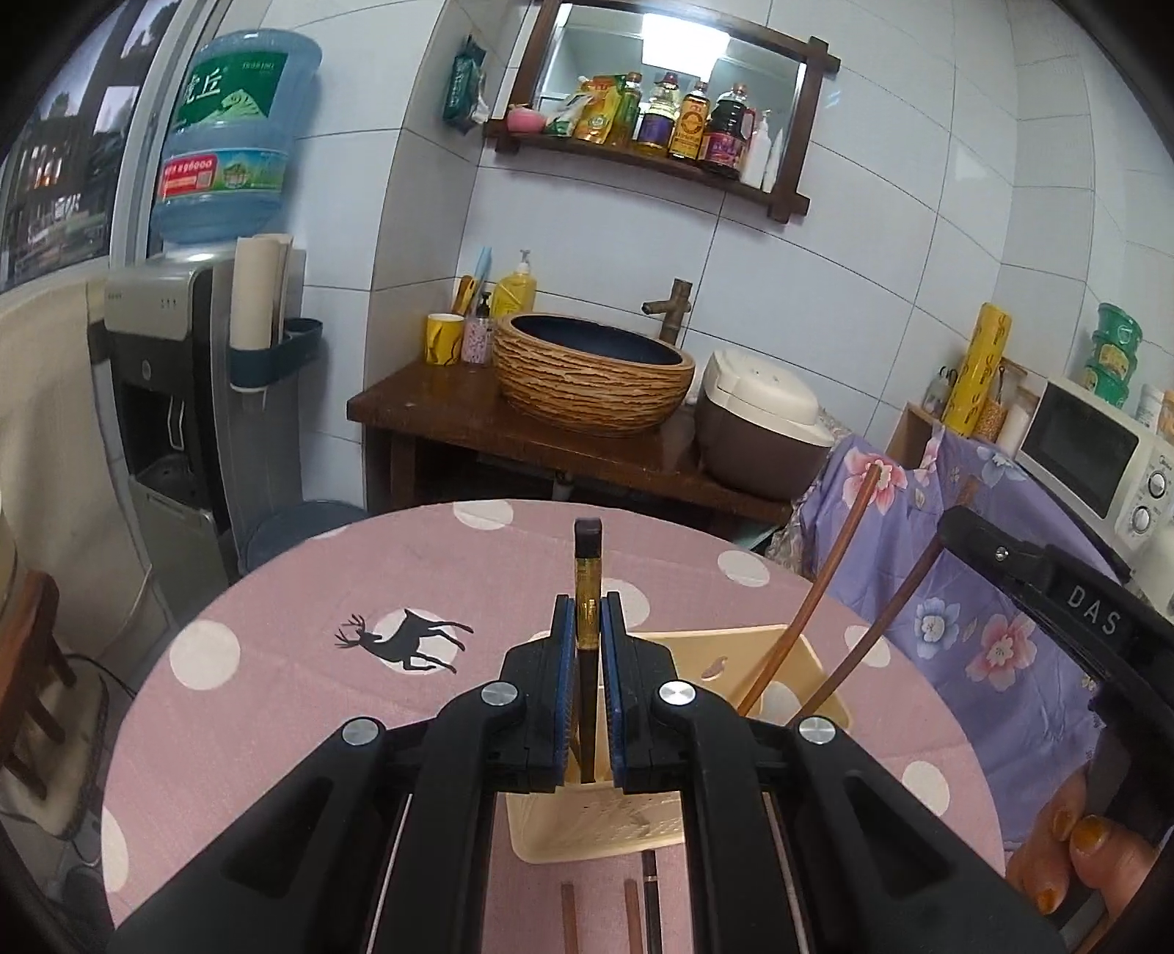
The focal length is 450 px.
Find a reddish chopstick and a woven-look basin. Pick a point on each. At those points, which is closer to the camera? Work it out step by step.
Reddish chopstick: at (845, 534), depth ≈ 20.8 cm
Woven-look basin: at (572, 372), depth ≈ 68.3 cm
Depths: 20.8 < 68.3
Closer: reddish chopstick
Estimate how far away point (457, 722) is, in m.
0.069
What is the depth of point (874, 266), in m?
0.897
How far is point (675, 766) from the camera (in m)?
0.065
